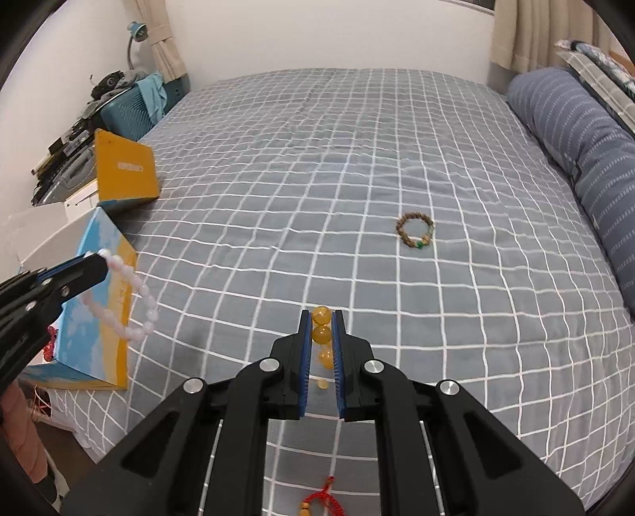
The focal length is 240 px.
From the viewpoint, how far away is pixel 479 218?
32.4cm

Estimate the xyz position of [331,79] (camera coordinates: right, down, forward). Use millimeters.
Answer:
(26, -684, 748)

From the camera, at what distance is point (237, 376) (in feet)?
0.234

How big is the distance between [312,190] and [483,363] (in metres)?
0.345

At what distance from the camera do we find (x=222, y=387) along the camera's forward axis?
7.1 cm

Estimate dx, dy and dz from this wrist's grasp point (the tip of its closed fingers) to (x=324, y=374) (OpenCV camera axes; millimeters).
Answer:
(-1, 72, 83)

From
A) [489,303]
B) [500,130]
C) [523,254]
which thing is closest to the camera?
[489,303]

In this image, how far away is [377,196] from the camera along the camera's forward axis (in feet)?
1.209

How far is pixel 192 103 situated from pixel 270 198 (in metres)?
0.905

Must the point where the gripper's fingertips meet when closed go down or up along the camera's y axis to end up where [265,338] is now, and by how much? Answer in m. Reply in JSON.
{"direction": "down", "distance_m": 0.045}

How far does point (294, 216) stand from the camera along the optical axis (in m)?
0.350

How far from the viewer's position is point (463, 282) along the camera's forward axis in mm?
256

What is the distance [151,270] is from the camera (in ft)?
1.000

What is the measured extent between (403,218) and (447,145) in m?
0.309

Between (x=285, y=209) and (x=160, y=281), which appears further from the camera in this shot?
(x=285, y=209)

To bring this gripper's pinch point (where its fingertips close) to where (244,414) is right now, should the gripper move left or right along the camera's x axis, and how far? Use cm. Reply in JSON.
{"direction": "left", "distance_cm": 2.3}

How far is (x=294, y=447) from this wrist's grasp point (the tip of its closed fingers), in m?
0.142

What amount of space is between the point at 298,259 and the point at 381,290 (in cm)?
10.6

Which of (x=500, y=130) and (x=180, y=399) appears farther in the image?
(x=500, y=130)

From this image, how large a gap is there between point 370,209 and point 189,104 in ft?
3.390

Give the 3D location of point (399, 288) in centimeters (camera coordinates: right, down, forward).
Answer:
(8.3, 3.2, 26.1)

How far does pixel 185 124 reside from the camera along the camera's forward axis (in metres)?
0.733

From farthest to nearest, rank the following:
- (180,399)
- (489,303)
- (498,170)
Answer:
1. (498,170)
2. (489,303)
3. (180,399)

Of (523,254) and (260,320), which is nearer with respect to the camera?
(260,320)

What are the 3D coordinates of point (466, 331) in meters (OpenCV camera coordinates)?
(0.152, 0.077, 0.221)

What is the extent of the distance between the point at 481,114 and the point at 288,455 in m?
0.934

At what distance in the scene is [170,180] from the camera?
47.7 cm
